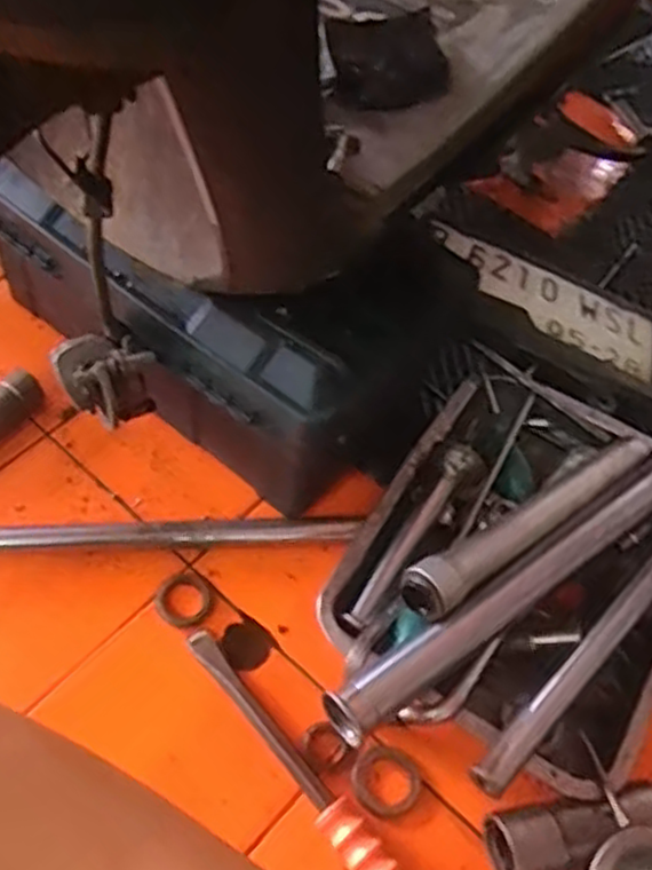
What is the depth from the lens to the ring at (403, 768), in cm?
64.8
